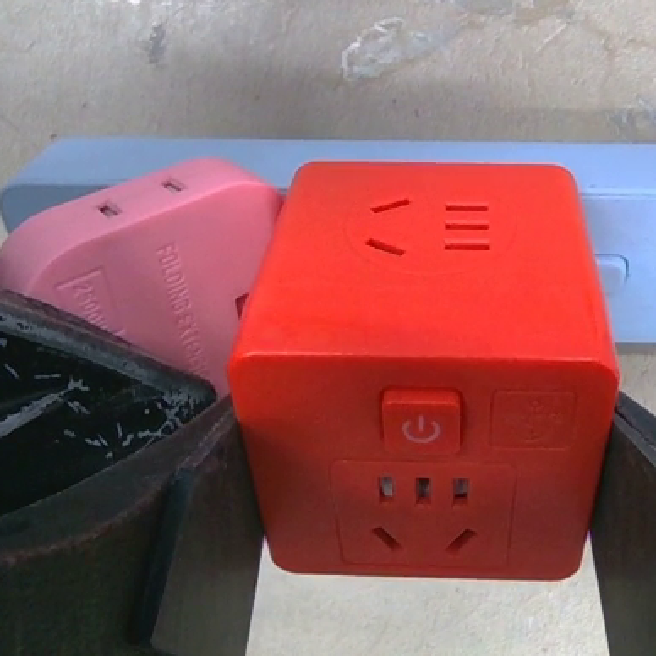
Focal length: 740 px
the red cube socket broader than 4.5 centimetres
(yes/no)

Yes

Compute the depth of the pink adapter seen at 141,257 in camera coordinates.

13.2 centimetres

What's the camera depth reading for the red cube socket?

10.7 centimetres

